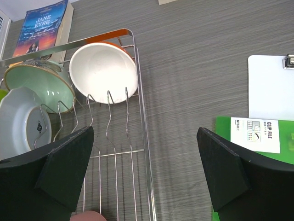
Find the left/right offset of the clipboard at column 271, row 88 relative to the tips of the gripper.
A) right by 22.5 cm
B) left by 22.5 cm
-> A)
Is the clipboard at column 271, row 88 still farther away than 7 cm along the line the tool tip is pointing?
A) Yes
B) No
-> A)
